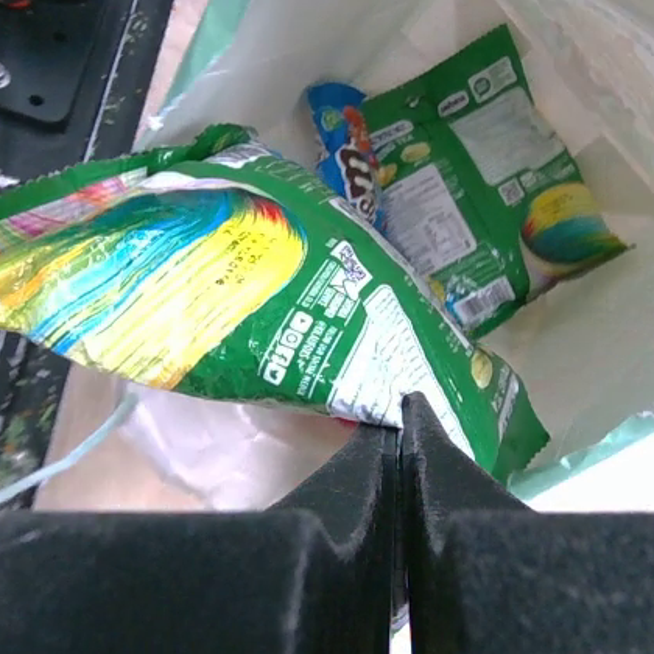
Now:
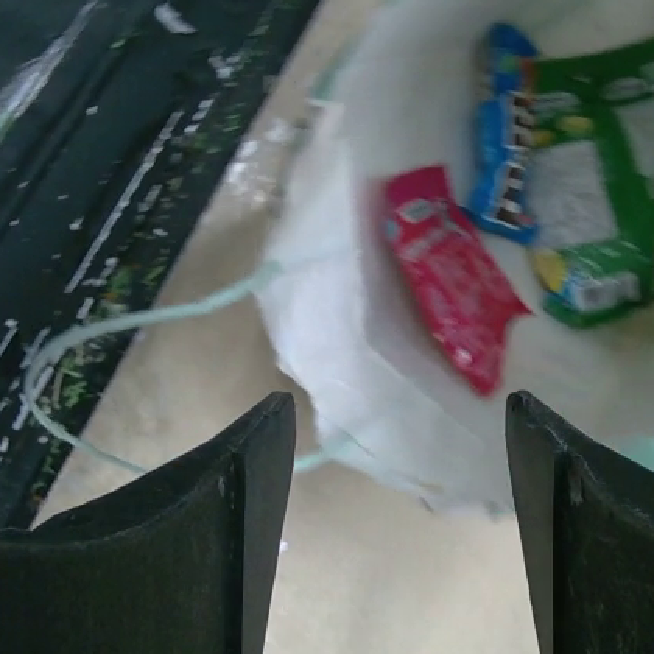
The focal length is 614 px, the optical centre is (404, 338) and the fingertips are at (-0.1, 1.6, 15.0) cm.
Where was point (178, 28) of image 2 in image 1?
[4, 183]
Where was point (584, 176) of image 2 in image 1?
[435, 199]
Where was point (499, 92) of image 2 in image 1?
[332, 149]
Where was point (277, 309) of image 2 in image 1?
[149, 430]
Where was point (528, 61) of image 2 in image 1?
[353, 109]
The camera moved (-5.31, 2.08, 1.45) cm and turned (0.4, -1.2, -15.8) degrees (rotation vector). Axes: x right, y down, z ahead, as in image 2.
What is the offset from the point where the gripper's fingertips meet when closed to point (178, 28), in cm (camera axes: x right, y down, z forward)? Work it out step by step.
Same point in image 1: (4, 183)
Lens distortion: small
Without the rotation = (4, 183) rotated by (-0.4, 1.2, 15.8) degrees = (78, 90)
Shift in x = 78 - 178 = -100 px
Pixels from centre = 78 - 404 = -326 px
Depth = (focal length * move right - pixels from centre * move ahead) / shift = (614 * (-5.31) - (-326) * 1.45) / (-100) = (-3260.34 - (-472.7)) / (-100) = -2787.64 / (-100) = 27.9 cm
Right of the camera ~ -10.4 cm
Down from the camera ~ -14.3 cm
From the fingertips = (right, down, depth) - fingertips = (-10.4, -14.3, 27.9) - (-0.1, 1.6, 15.0) = (-10.3, -15.9, 12.9) cm
If I closed now, would that point be between the fingertips? no
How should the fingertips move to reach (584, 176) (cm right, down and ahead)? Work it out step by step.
Same point in image 1: (435, 199)
Lens distortion: small
Without the rotation = (435, 199) rotated by (-0.4, 1.2, 15.8) degrees = (484, 219)
Shift in x = 484 - 584 = -100 px
Pixels from centre = 484 - 404 = 80 px
Depth = (focal length * move right - pixels from centre * move ahead) / shift = (614 * (-5.31) - 80 * 1.45) / (-100) = (-3260.34 - 116) / (-100) = -3376.34 / (-100) = 33.8 cm
Right of the camera = (x - centre x) * depth / focal length = (584 - 404) * 33.8 / 614 = 9.9 cm
Down from the camera = (y - centre y) * depth / focal length = (176 - 338) * 33.8 / 614 = -8.9 cm
From the fingertips = (right, down, depth) - fingertips = (9.9, -8.9, 33.8) - (-0.1, 1.6, 15.0) = (10.0, -10.5, 18.8) cm
If I closed now, would that point be between the fingertips? no
